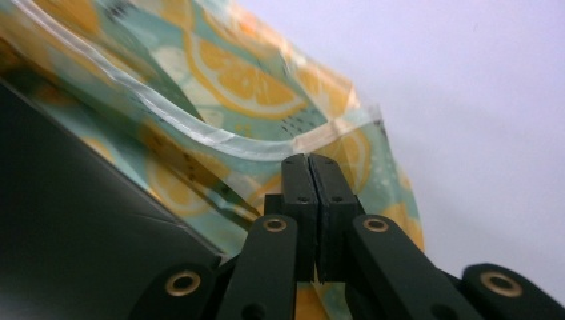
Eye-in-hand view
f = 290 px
Query: Distance from camera to the spot at <479, 206>: does it exceed 10 in? (yes/no)
Result: no
Query: Estimate the camera's range to the spot at <88, 300>. Answer in inches.
Result: 4 in from the camera.
Query: Straight-line distance, the spot at <415, 79> to the spot at <479, 206>? Answer in inches.
Result: Just about 3 in.
Query: I'd like to know how much farther the spot at <352, 20> is than the spot at <415, 266> from where the camera is. Answer in inches.
Result: I'd say 6 in.
Query: camera to the spot at <415, 79> distance pls
Answer in inches.
Result: It's roughly 7 in from the lens.
Query: How much depth separates the spot at <316, 248> from the spot at <543, 120>? Answer in inches.
Result: Looks like 3 in.
Query: how far apart the spot at <415, 266> and the spot at <316, 248>
Answer in inches.
Result: The distance is about 1 in.
